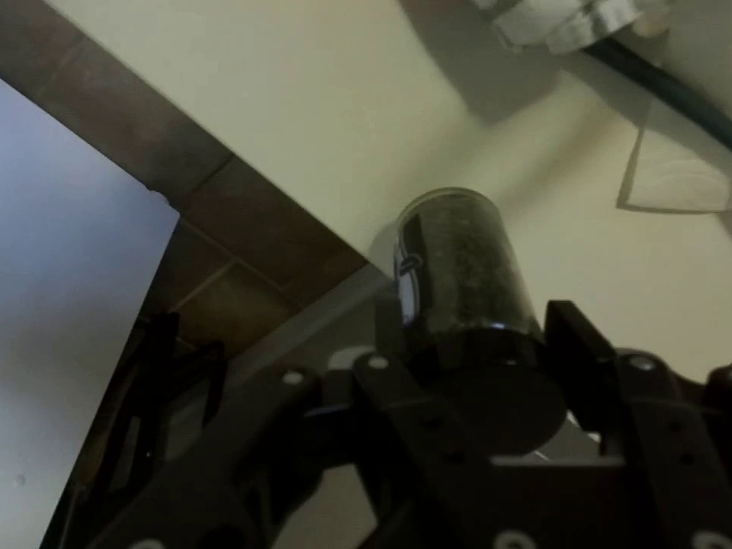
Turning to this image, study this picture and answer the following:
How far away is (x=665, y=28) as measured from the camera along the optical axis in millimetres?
180

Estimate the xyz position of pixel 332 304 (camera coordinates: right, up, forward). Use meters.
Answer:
(-0.075, -0.067, 1.235)

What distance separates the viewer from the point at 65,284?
31.23 inches

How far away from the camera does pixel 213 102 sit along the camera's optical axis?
0.719ft

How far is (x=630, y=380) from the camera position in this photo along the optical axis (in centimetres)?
11.6

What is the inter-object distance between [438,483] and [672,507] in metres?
0.031

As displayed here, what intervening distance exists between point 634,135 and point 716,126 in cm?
2.9

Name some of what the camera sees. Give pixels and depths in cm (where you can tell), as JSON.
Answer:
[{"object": "cylindrical clear-glass jar", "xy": [460, 264]}, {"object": "white round-cornered table", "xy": [272, 98], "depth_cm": 21.8}]

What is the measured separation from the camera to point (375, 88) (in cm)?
21.4

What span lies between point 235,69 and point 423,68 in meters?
0.070

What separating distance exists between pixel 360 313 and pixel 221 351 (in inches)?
18.17

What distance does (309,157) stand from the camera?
235 mm

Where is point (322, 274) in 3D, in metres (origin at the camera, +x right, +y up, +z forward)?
(-0.096, 0.001, 1.227)

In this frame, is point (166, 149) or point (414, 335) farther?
point (166, 149)

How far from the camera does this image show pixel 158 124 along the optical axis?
98.3cm

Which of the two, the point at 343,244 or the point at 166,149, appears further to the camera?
the point at 343,244

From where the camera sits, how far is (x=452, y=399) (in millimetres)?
148

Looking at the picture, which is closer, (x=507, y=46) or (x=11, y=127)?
(x=507, y=46)
